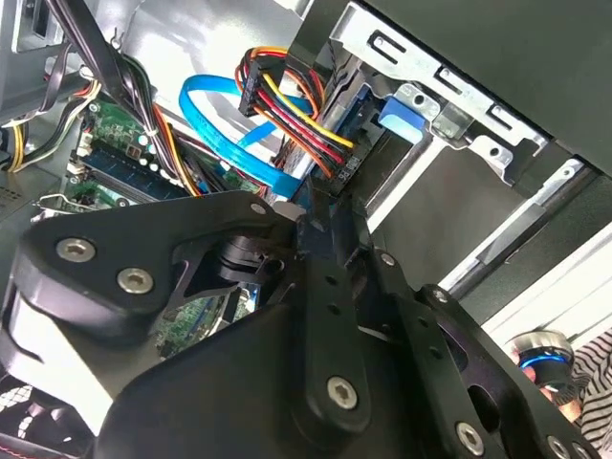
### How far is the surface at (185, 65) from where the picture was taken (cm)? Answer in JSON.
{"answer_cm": 28.5}

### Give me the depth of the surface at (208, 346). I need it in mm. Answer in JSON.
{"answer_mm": 71}

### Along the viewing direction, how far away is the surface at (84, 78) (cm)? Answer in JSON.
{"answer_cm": 25.6}

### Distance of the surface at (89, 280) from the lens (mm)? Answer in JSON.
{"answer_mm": 67}

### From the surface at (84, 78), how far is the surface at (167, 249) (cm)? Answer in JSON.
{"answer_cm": 23.6}

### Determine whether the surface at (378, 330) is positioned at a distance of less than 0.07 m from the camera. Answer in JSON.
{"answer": false}

